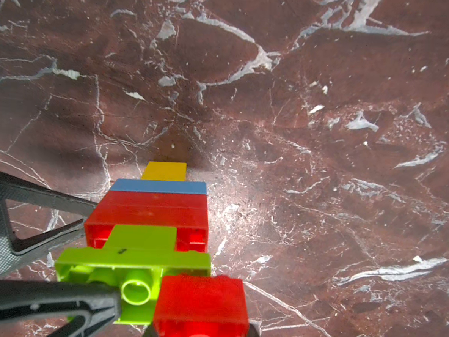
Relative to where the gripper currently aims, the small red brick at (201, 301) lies 0 millimeters to the right and 13 millimeters up.
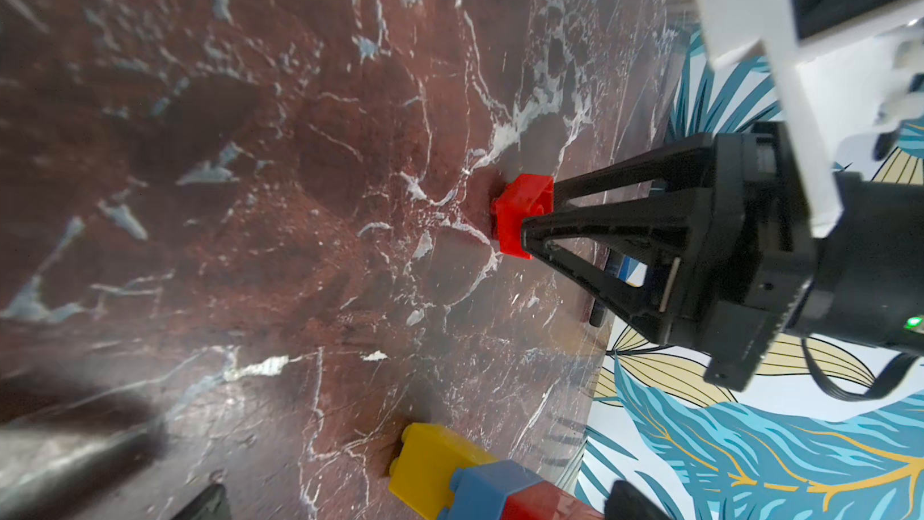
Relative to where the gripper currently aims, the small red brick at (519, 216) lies 53 millimeters to the right and 26 millimeters up.
